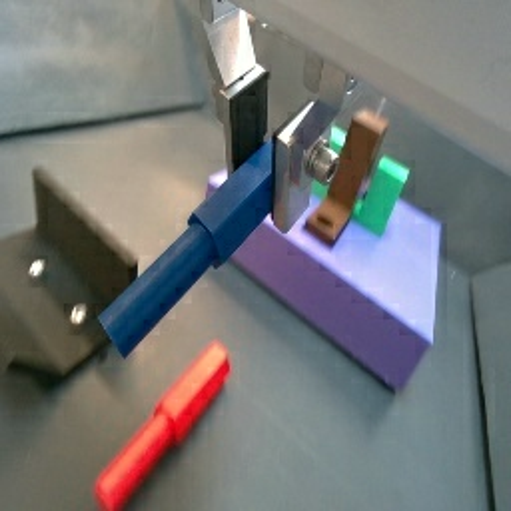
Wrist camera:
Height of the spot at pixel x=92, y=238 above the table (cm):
4.2
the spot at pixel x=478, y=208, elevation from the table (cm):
7.3
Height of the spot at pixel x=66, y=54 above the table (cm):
5.7
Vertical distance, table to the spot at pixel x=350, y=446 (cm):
0.0
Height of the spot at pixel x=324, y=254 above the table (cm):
5.4
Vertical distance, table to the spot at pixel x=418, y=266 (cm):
5.5
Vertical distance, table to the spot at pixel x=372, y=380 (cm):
0.0
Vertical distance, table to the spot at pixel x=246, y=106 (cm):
15.4
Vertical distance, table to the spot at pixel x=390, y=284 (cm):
5.4
